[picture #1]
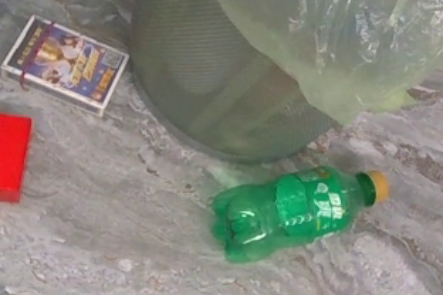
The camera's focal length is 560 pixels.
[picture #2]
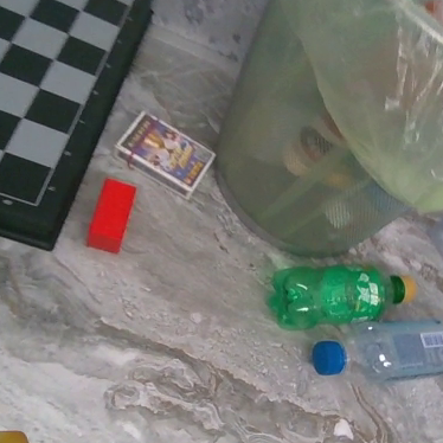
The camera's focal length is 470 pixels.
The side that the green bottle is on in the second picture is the right.
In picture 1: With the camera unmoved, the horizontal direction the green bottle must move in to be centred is left.
